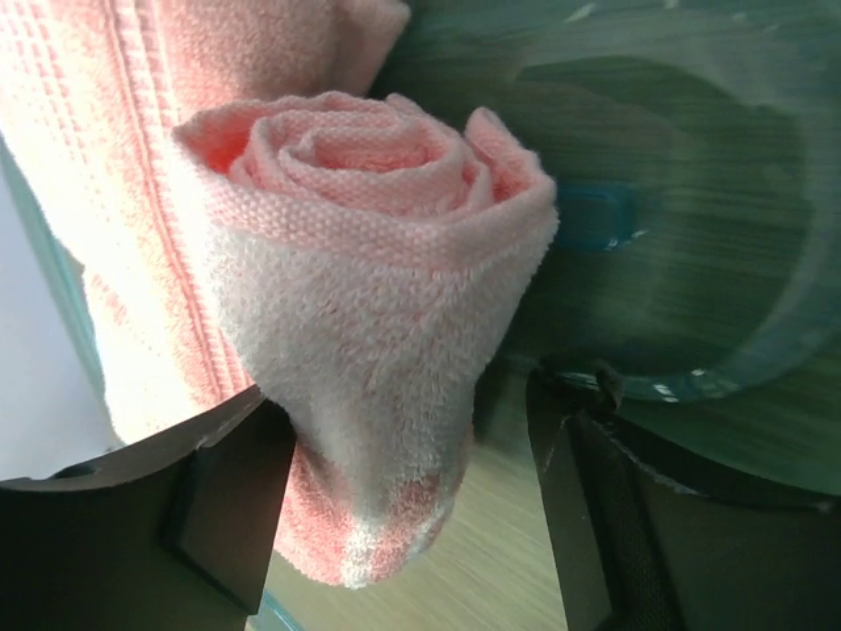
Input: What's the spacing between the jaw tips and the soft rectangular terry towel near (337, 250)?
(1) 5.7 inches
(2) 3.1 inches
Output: 2
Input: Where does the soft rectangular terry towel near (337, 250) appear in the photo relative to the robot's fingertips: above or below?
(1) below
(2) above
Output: 2
